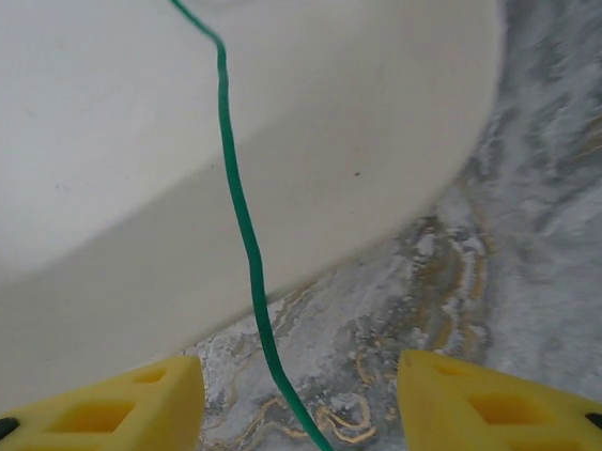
### does point (573, 195) sit further than 24 centimeters away from the lens
1. No
2. Yes
1.

### Which one's nearer, point (444, 216) or point (24, 204)?
1. point (24, 204)
2. point (444, 216)
2.

### How far is point (413, 228) away from point (573, 195)?
1. 10.2 centimeters
2. 5.8 centimeters
2.

### Tell which is farther away: point (24, 425) or point (404, 246).
1. point (404, 246)
2. point (24, 425)
1.

### Determine whether point (452, 384) or point (413, 228) is closer to the camera.
1. point (452, 384)
2. point (413, 228)
1.

